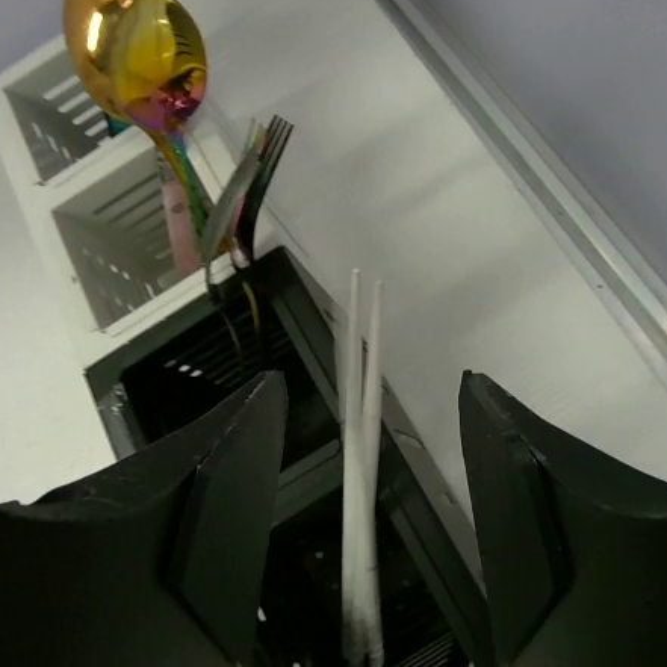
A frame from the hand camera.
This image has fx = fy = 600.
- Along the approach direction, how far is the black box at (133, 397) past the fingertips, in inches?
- Around 2.2 inches
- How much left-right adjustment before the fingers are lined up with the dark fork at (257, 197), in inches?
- 1.7 inches left
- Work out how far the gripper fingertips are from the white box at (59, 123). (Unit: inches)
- Around 12.2 inches
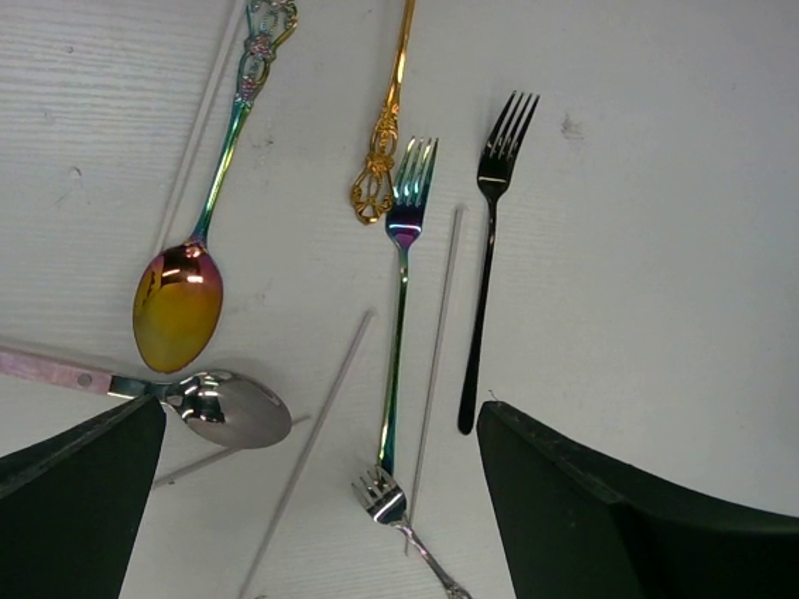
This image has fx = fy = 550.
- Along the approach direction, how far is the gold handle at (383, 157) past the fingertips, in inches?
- Around 7.6 inches
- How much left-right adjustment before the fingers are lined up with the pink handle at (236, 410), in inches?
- 2.1 inches left
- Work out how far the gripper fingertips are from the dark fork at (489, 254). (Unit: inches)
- Around 9.0 inches
